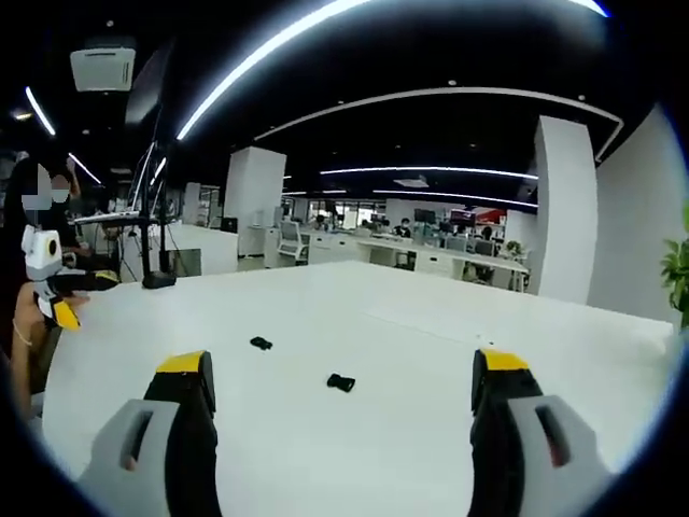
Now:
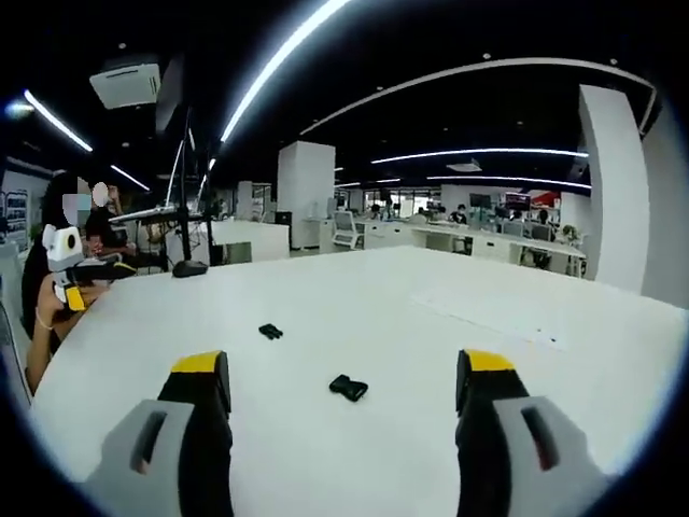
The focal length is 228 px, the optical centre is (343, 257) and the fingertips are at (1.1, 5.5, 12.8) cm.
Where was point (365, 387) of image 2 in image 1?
[353, 381]
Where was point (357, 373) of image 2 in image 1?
[344, 370]
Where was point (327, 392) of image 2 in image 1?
[324, 387]
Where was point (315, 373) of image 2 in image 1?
[306, 374]
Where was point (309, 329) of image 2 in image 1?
[292, 340]
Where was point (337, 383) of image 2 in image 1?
[331, 380]
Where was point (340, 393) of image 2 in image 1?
[335, 387]
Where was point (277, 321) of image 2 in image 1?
[261, 333]
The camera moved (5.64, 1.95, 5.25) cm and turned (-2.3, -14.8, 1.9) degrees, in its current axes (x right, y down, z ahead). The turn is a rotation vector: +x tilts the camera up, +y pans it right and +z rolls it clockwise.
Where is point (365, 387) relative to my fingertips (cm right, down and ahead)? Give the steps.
Same point in image 1: (353, 381)
Lens distortion: large, but it mostly cancels out here
Without the rotation = (353, 381) rotated by (2.3, 14.8, -1.9) degrees = (417, 374)
Disparity in x = 417 - 365 = 52 px
Pixels from centre = 417 - 343 = 74 px
Depth = (focal length × move right - pixels from centre × move ahead) / disparity = (228 × 5.64 - 74 × 5.25) / 52 = (1285.92 - 388.5) / 52 = 897.42 / 52 = 17.3 cm
Right of the camera ≈ 1.9 cm
Down from the camera ≈ 11.2 cm
From the fingertips = (right, down, depth) - fingertips = (1.9, 11.2, 17.3) - (1.1, 5.5, 12.8) = (0.8, 5.7, 4.5) cm
Between the fingers? no
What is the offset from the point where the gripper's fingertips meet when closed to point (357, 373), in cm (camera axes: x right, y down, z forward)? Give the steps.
Same point in image 1: (344, 370)
Lens distortion: small
Without the rotation = (344, 370) rotated by (2.3, 14.8, -1.9) degrees = (407, 362)
Disparity in x = 407 - 357 = 50 px
Pixels from centre = 407 - 343 = 64 px
Depth = (focal length × move right - pixels from centre × move ahead) / disparity = (228 × 5.64 - 64 × 5.25) / 50 = (1285.92 - 336) / 50 = 949.92 / 50 = 19.0 cm
Right of the camera ≈ 1.3 cm
Down from the camera ≈ 10.6 cm
From the fingertips = (right, down, depth) - fingertips = (1.3, 10.6, 19.0) - (1.1, 5.5, 12.8) = (0.2, 5.1, 6.2) cm
Between the fingers? no
